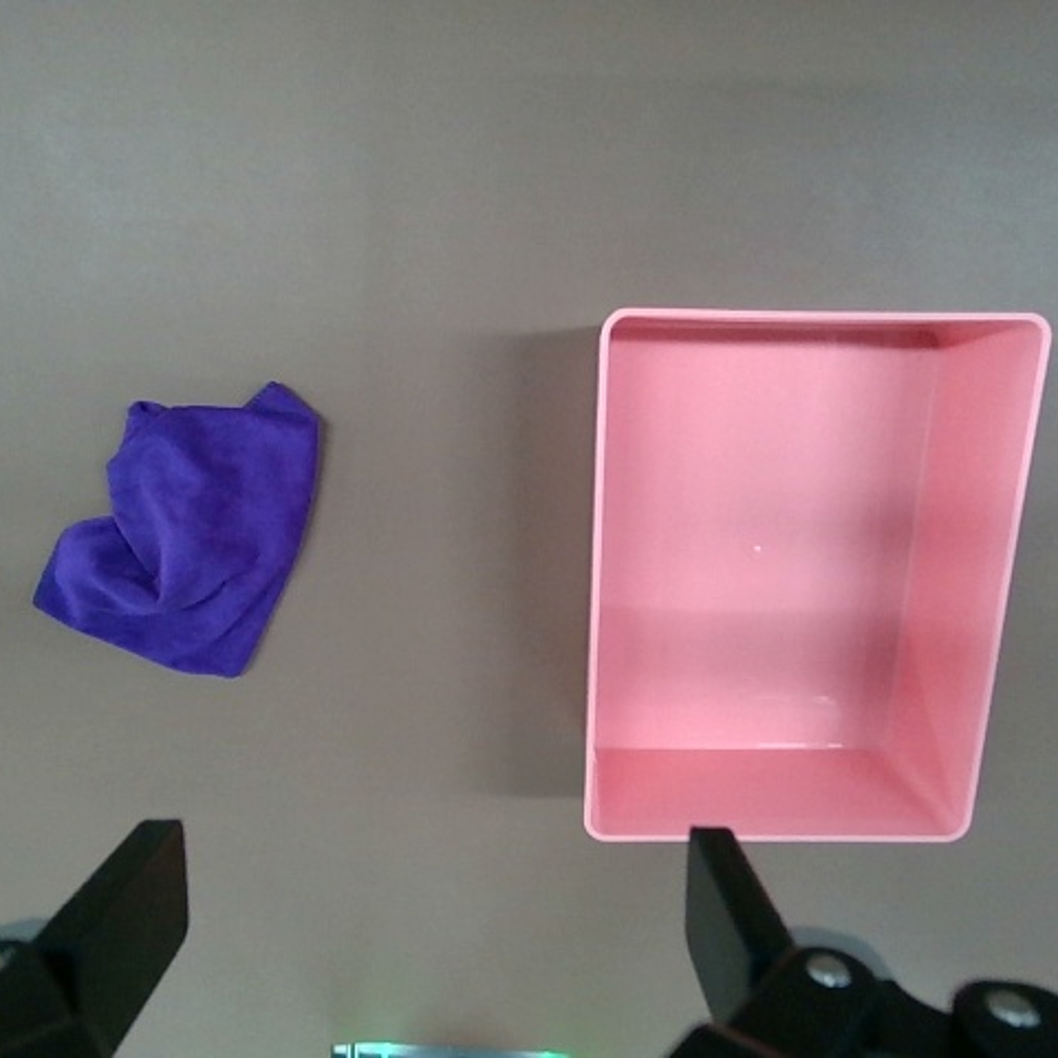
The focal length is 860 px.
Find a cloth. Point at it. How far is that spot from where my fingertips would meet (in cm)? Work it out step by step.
Where the fingertips would meet: at (445, 843), depth ≈ 16.4 cm
Cloth: at (175, 578), depth ≈ 55.1 cm
Forward = object depth - fingertip depth = 55.1 - 16.4 = 38.7 cm
Right of the fingertips ≈ -20.0 cm
Down from the fingertips ≈ -3.0 cm
Straight-line distance = sqrt(forward^2 + right^2 + down^2) = sqrt(38.7^2 + (-20.0)^2 + (-3.0)^2) = 43.7 cm
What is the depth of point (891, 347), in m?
0.548
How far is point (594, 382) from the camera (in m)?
0.556
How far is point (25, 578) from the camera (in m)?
0.595
